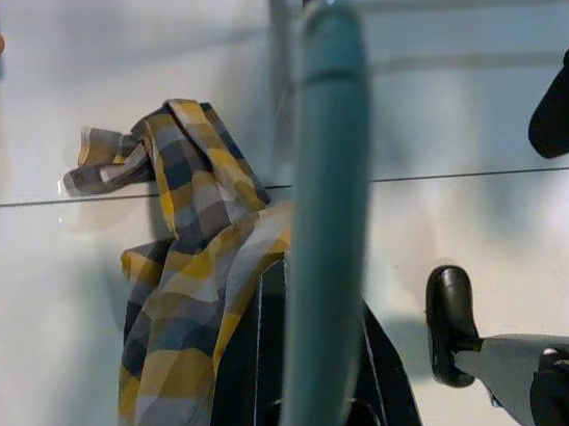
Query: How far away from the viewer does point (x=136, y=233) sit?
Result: 66.7 cm
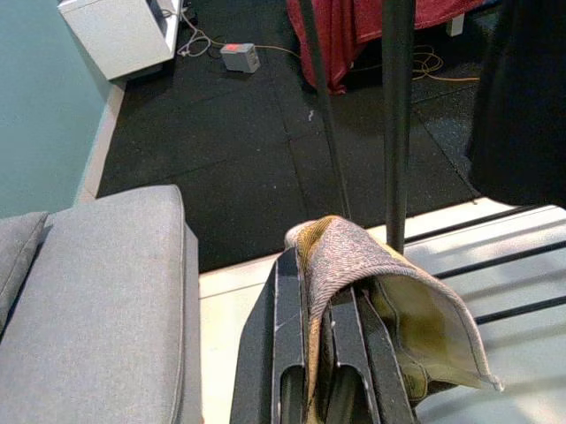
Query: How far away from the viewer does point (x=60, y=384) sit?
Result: 59.6 cm
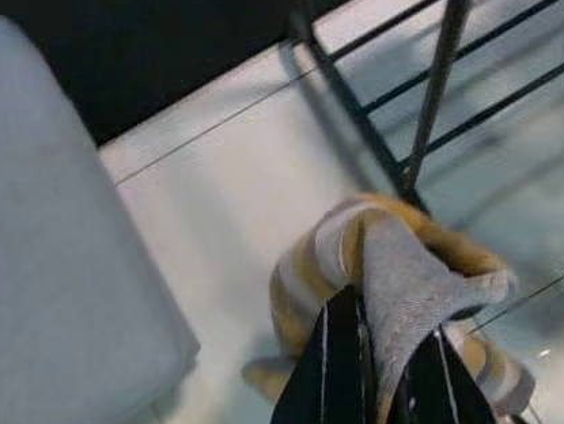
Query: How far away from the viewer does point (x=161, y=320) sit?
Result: 69.2 cm
